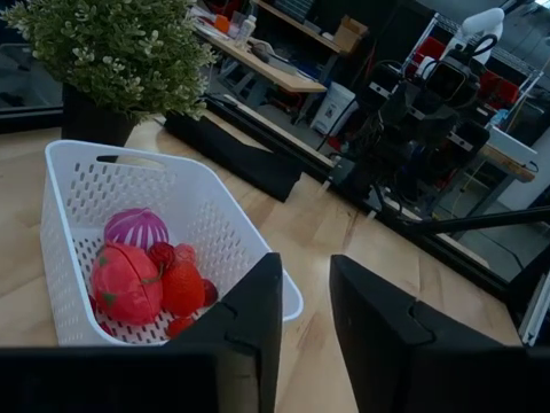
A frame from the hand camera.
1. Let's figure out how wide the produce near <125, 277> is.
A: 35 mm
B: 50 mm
B
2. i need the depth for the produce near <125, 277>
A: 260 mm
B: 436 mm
A
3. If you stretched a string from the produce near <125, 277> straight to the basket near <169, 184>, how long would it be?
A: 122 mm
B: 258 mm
A
